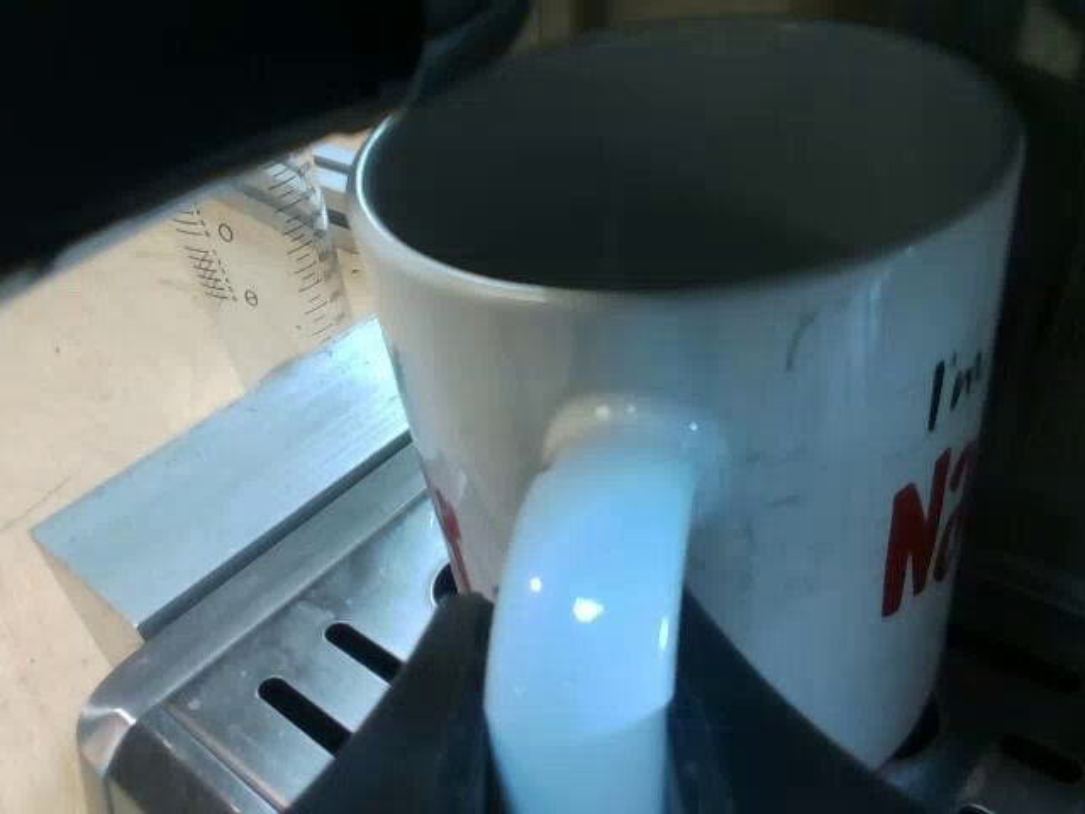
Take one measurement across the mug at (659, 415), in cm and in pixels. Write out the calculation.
Real size ≈ 7.1 cm
Opposite edges: (424, 463), (991, 349)
Size in pixels = √((991 - 424)² + (463 - 349)²) = 578 px
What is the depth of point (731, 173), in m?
0.166
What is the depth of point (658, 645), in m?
0.085
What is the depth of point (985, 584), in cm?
18.5
